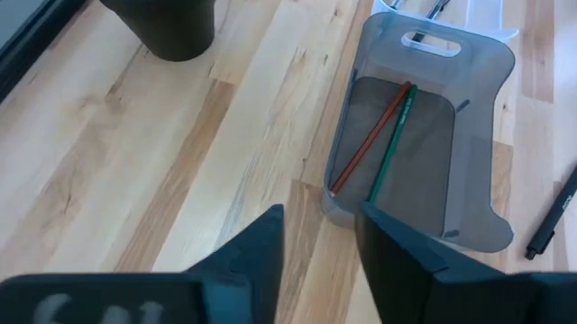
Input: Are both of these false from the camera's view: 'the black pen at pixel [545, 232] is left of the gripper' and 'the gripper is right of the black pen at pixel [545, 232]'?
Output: yes
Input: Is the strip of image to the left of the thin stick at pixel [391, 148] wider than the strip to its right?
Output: yes
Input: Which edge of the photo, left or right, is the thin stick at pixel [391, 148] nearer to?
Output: right
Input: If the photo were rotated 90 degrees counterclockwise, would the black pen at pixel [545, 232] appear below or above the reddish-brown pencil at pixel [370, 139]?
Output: above
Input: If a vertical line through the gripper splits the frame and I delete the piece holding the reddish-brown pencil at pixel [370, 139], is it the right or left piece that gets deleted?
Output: right
